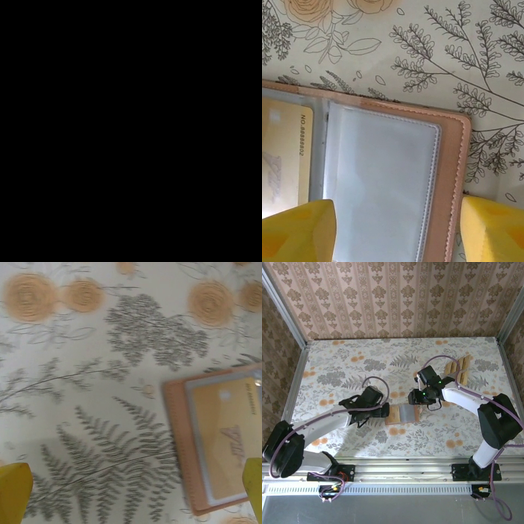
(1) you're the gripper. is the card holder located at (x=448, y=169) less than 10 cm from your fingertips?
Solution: yep
